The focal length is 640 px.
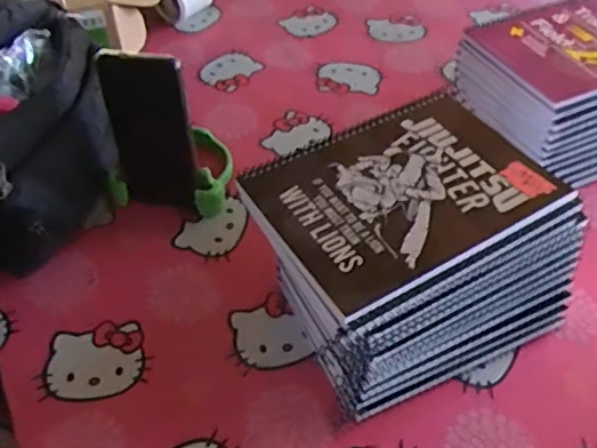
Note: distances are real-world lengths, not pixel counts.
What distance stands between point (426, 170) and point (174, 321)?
0.837 ft

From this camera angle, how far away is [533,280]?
48.1cm

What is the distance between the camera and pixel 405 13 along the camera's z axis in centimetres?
93.3

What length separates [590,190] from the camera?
2.152 ft

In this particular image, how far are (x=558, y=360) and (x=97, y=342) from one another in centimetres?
38.8

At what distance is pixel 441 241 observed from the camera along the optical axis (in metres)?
0.423

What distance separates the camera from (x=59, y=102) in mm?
579

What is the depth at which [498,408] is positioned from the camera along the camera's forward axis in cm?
49.5

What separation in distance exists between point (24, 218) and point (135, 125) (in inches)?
5.05

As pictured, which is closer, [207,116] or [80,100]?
[80,100]

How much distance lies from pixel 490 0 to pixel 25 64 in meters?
0.684

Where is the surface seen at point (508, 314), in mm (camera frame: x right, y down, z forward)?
(164, 71, 493)

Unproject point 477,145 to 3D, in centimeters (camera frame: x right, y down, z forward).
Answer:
(13.7, -6.0, 48.3)

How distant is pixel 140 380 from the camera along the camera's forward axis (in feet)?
1.744

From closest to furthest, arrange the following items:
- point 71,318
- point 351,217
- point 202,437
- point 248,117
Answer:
1. point 351,217
2. point 202,437
3. point 71,318
4. point 248,117

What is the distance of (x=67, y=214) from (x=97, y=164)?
0.054 meters

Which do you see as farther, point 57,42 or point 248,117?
point 248,117

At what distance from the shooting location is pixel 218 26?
920 millimetres

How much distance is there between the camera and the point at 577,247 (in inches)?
18.84

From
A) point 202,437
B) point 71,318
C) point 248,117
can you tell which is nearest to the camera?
point 202,437

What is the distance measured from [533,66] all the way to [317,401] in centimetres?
38.3

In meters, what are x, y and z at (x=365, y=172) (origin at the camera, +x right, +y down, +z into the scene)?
(0.050, -0.038, 0.472)

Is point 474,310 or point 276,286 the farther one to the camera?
point 276,286
